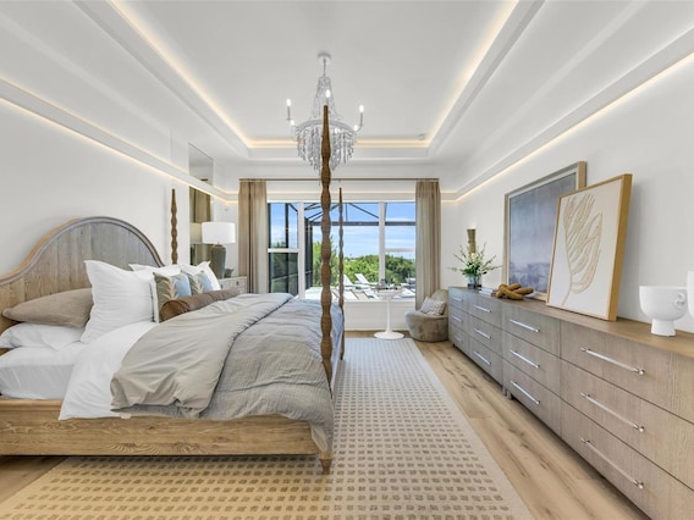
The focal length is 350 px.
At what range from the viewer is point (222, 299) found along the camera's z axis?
10.8ft

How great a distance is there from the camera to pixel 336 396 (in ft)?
9.89

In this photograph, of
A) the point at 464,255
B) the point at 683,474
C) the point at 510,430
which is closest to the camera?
the point at 683,474

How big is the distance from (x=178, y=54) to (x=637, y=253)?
3.70 m

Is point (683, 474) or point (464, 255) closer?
point (683, 474)

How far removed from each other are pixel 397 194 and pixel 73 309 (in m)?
4.62

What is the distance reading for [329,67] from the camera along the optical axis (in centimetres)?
309

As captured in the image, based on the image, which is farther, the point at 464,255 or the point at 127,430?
the point at 464,255

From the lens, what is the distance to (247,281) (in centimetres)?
567

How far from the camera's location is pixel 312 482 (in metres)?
1.93

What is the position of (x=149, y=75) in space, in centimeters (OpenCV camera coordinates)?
(-164, -154, 294)

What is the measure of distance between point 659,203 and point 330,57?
2562mm

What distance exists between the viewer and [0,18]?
2.21m

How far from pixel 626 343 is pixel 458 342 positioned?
2823mm

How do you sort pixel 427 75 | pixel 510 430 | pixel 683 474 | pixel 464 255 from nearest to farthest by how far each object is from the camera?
pixel 683 474
pixel 510 430
pixel 427 75
pixel 464 255

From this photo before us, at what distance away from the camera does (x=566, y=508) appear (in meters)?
1.70

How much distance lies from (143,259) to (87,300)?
47.7 inches

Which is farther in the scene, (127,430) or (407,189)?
(407,189)

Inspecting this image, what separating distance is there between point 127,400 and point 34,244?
1.44m

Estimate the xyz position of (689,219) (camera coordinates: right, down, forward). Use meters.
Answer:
(1.85, -0.22, 1.85)

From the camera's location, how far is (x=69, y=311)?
231 cm

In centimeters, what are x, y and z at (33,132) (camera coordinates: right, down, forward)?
(-220, -90, 251)

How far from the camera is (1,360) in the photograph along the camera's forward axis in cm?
211
